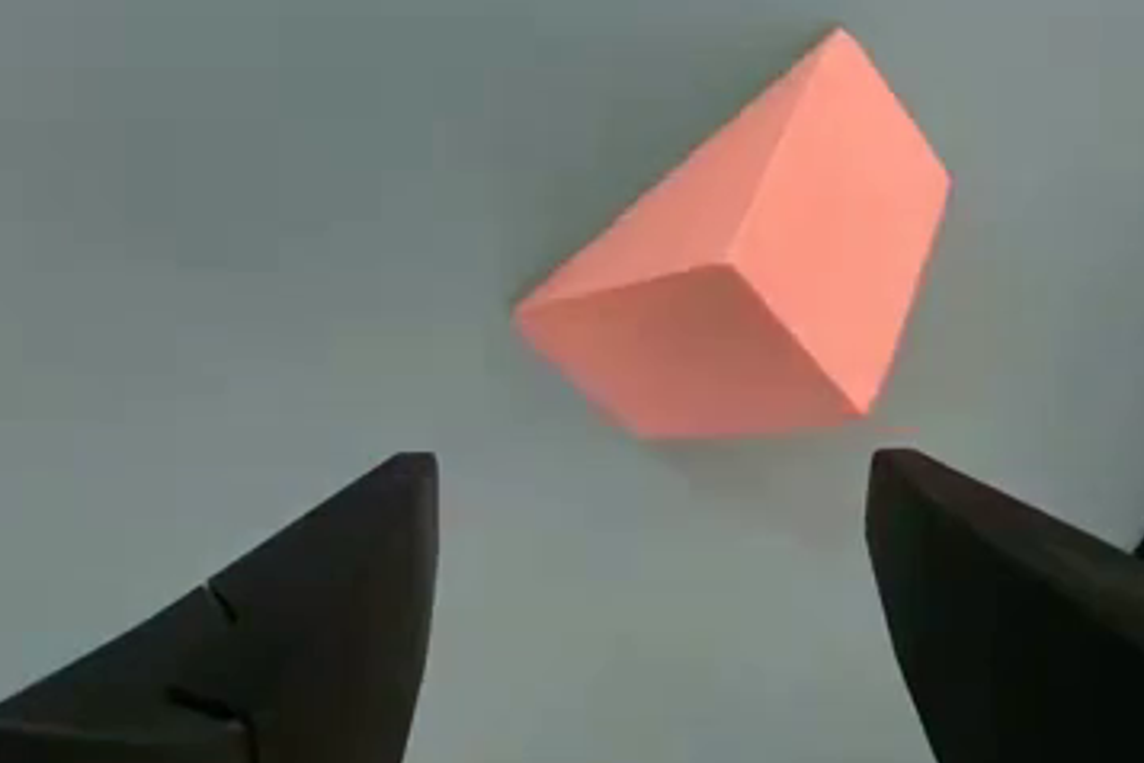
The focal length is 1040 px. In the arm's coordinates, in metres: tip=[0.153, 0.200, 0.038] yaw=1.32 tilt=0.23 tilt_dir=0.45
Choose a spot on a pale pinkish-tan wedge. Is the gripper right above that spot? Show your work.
Pale pinkish-tan wedge: pixel (748, 242)
Where the gripper would land: (617, 335)
Error right in the picture ≈ 0.012 m
Error up in the picture ≈ 0.019 m
Picture right, in the arm's axes = (cos(yaw), sin(yaw)) = (cos(1.32), sin(1.32)) = (0.248, 0.969)
Picture up, in the arm's axes = (-sin(yaw), cos(yaw)) = (-0.969, 0.248)
Move = error right · picture right + error up · picture up = 0.012 · (0.248, 0.969) + 0.019 · (-0.969, 0.248) = (-0.015, 0.016) m
Goal = tip + move = (0.153, 0.200) + (-0.015, 0.016) = (0.138, 0.216) m
Length of the move = √((-0.015)² + 0.016²) = 0.022 m
Lined up (within 0.02 m)? 0.022 ≥ 0.02, so no
